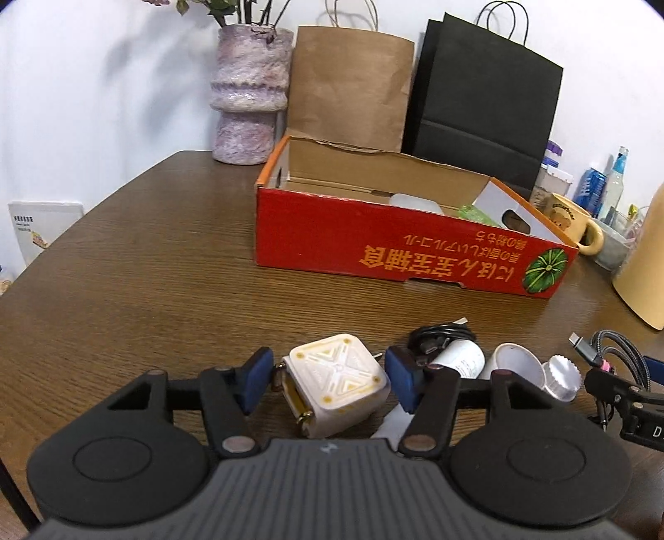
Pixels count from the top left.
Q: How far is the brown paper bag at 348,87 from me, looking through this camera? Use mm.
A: 446
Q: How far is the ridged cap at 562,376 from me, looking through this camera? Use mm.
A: 167
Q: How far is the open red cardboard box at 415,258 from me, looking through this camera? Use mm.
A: 253
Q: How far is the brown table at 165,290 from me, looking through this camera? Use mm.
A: 213
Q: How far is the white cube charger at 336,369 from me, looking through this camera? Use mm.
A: 138
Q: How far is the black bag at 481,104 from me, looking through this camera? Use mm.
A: 408
